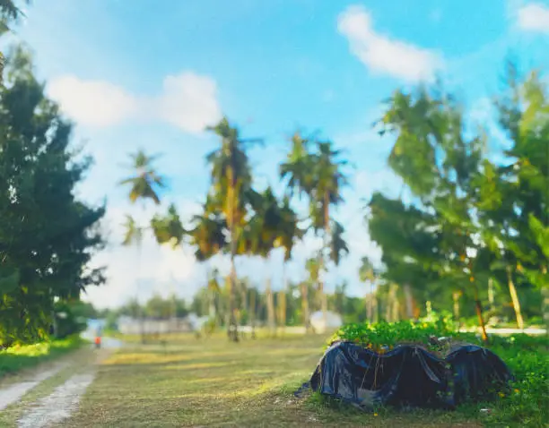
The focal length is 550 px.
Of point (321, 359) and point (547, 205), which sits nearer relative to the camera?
point (321, 359)

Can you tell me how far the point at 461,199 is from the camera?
2377cm

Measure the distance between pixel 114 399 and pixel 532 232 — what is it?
20221mm

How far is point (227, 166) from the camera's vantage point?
4509 cm

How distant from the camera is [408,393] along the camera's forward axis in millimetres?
9742

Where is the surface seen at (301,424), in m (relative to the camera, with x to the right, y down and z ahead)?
(0.46, 3.51, 9.09)

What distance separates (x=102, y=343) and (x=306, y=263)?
30.4m

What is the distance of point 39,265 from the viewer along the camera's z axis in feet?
44.5

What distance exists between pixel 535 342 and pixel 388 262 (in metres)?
16.5

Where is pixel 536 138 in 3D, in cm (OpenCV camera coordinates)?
(1219, -352, 2539)

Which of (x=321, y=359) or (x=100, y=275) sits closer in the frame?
(x=321, y=359)

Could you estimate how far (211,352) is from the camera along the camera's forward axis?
30844 millimetres

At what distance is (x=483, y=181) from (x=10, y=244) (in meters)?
18.6

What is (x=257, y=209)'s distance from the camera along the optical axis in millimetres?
47062

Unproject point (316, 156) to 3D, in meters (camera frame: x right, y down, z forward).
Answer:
(3.82, -5.29, 50.00)

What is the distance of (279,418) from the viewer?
375 inches

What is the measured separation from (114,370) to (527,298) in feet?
89.1

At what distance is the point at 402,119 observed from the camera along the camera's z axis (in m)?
35.6

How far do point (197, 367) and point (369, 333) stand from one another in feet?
38.8

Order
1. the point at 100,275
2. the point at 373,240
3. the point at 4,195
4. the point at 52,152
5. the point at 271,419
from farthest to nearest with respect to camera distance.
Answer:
1. the point at 373,240
2. the point at 100,275
3. the point at 52,152
4. the point at 4,195
5. the point at 271,419

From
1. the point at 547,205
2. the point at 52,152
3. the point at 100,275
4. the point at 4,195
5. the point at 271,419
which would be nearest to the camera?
the point at 271,419

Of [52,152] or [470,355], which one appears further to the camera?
[52,152]

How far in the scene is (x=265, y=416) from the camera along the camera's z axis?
9.64 metres
